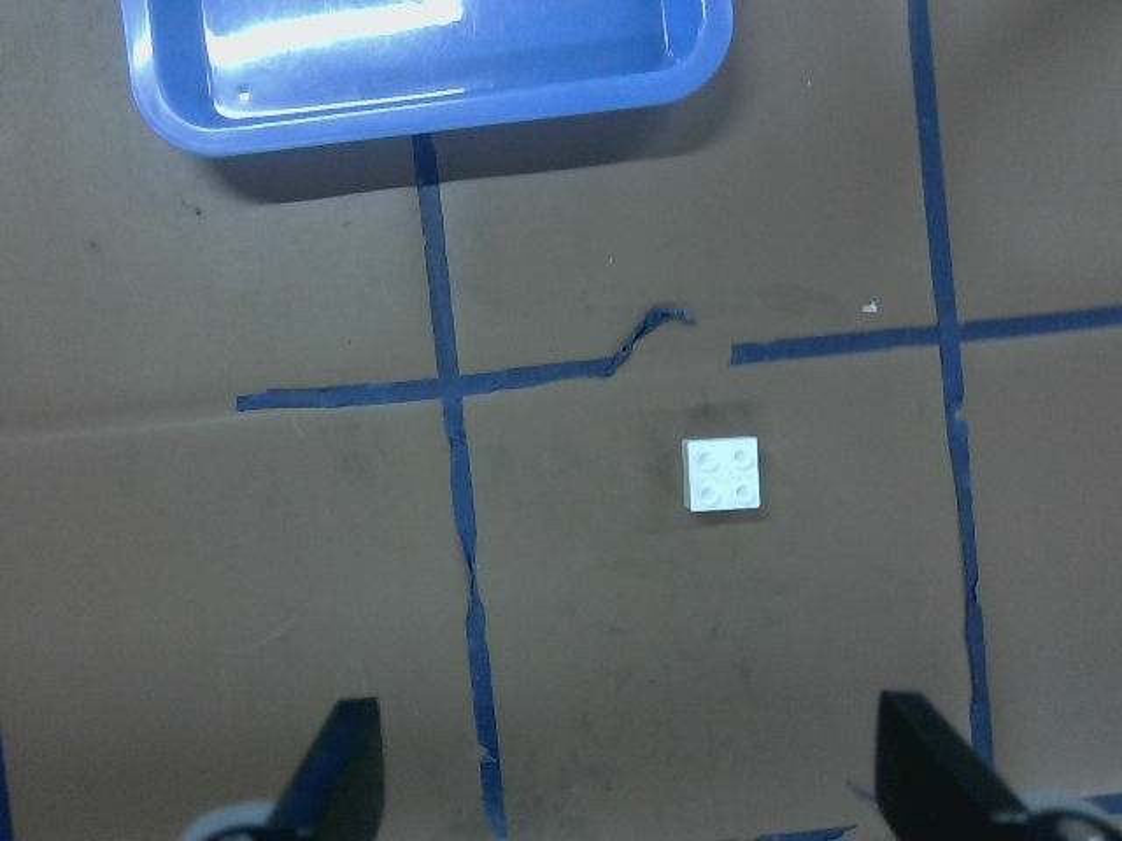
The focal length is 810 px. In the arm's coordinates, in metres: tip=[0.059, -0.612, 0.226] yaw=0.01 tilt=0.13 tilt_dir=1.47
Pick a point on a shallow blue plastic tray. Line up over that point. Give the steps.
Shallow blue plastic tray: pixel (235, 77)
Where the gripper would land: (585, 561)
Gap right in the picture ~ -0.161 m
Gap up in the picture ~ 0.233 m
Picture right, in the arm's axes = (cos(yaw), sin(yaw)) = (cos(0.01), sin(0.01)) = (1.000, 0.010)
Picture up, in the arm's axes = (-sin(yaw), cos(yaw)) = (-0.010, 1.000)
Move = gap right * picture right + gap up * picture up = -0.161 * (1.000, 0.010) + 0.233 * (-0.010, 1.000) = (-0.163, 0.231) m
Target = tip + move = (0.059, -0.612) + (-0.163, 0.231) = (-0.104, -0.381) m
Length of the move = sqrt((-0.163)**2 + 0.231**2) = 0.283 m
Lined up before moving (within 0.02 m)? 0.283 >= 0.02, so no
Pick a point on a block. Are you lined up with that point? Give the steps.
Block: pixel (719, 465)
Where the gripper would land: (585, 561)
Gap right in the picture ~ 0.060 m
Gap up in the picture ~ 0.045 m
Picture right, in the arm's axes = (cos(yaw), sin(yaw)) = (cos(0.01), sin(0.01)) = (1.000, 0.010)
Picture up, in the arm's axes = (-sin(yaw), cos(yaw)) = (-0.010, 1.000)
Move = gap right * picture right + gap up * picture up = 0.060 * (1.000, 0.010) + 0.045 * (-0.010, 1.000) = (0.060, 0.046) m
Target = tip + move = (0.059, -0.612) + (0.060, 0.046) = (0.119, -0.566) m
Length of the move = sqrt(0.060**2 + 0.046**2) = 0.076 m
Lined up (within 0.02 m)? 0.076 >= 0.02, so no
